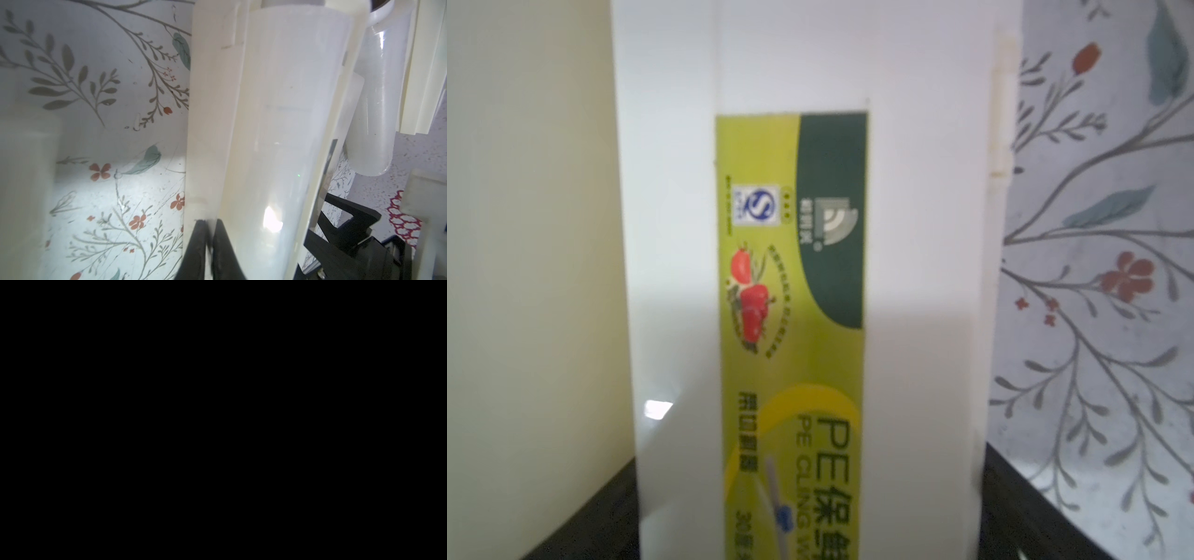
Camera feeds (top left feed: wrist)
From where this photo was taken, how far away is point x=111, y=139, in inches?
3.9 inches
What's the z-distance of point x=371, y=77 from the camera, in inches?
8.0 inches
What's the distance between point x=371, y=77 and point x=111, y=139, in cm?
30.0 centimetres
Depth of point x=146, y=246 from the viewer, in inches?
5.3 inches
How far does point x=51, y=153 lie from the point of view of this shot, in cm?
8.6 centimetres
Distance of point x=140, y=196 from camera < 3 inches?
no
